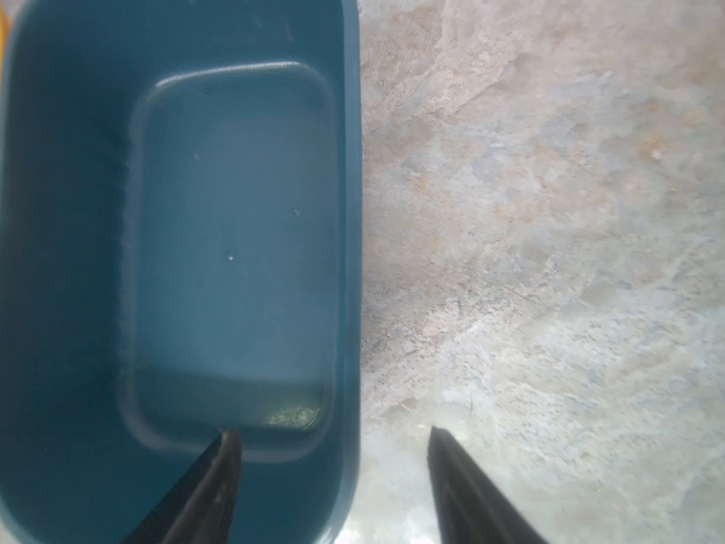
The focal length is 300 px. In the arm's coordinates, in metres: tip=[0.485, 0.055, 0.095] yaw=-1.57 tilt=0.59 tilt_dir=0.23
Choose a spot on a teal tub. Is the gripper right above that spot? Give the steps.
Teal tub: pixel (58, 236)
Spot straight below the gripper: (335, 432)
Gap right in the picture ≈ -0.144 m
Gap up in the picture ≈ 0.073 m
Picture right, in the arm's axes = (cos(yaw), sin(yaw)) = (cos(-1.57), sin(-1.57)) = (0.001, -1.000)
Picture up, in the arm's axes = (-sin(yaw), cos(yaw)) = (1.000, 0.001)
Move = gap right × picture right + gap up × picture up = -0.144 × (0.001, -1.000) + 0.073 × (1.000, 0.001) = (0.073, 0.144) m
Goal = tip + move = (0.485, 0.055) + (0.073, 0.144) = (0.558, 0.199) m
Distance to move = √(0.073² + 0.144²) = 0.161 m
Lined up (within 0.02 m)? 0.161 ≥ 0.02, so no
